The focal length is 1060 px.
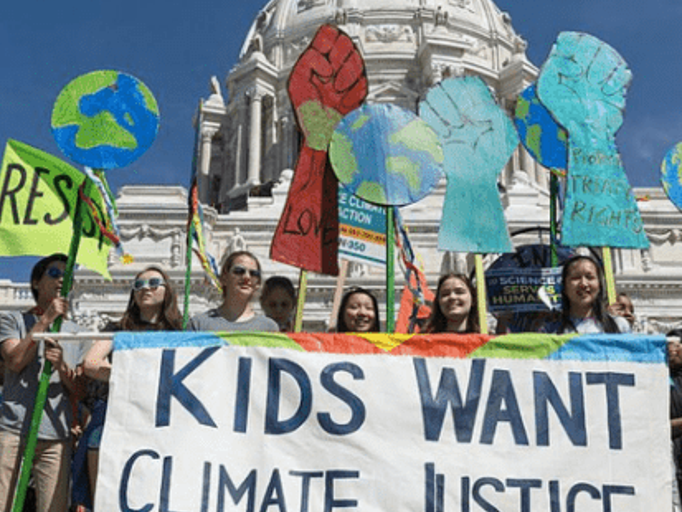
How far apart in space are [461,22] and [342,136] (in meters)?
59.7

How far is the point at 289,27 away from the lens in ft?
215

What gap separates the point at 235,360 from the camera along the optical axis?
526 centimetres

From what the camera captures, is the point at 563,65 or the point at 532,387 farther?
the point at 563,65

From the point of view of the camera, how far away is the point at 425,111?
6864mm

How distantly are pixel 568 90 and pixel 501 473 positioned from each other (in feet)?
11.7

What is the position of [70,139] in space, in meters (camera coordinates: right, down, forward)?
(-1.63, -0.70, 6.34)

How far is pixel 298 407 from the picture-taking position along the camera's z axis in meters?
5.15

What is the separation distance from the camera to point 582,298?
6063 mm

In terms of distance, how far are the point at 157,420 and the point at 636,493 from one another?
2275mm

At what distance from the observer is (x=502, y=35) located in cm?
6585

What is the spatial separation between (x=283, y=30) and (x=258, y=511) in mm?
62636

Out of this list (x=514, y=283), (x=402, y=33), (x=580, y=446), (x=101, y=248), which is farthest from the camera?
(x=402, y=33)

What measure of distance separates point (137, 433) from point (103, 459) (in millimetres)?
202

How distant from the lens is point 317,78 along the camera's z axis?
7.67 metres

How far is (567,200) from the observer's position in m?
7.28

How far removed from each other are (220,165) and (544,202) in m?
27.9

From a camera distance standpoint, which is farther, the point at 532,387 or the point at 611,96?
the point at 611,96

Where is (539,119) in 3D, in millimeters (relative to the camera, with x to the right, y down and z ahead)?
(1817, -1250, 9711)

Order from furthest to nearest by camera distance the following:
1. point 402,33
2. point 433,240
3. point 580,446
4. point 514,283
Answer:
point 402,33, point 433,240, point 514,283, point 580,446

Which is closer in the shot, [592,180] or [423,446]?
[423,446]

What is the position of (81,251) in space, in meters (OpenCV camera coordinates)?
(-1.59, -0.03, 6.48)

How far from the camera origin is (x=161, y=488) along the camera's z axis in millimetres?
5058
